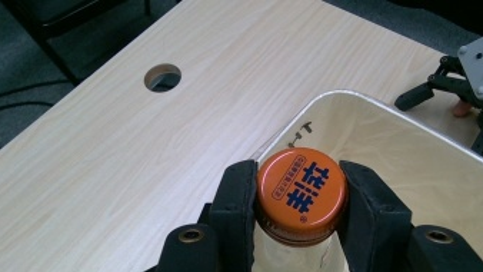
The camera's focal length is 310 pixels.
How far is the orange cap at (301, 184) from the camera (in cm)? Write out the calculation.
Physical span ≈ 3.0 cm
Edge pixels: (301, 148), (301, 245)
Span in pixels = 245 − 148 = 97 px
Depth = focal length × physical span / span in pixels = 310 × 3.0 / 97 = 9.6 cm
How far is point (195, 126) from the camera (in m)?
0.375
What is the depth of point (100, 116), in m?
0.385
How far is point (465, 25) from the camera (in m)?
1.175
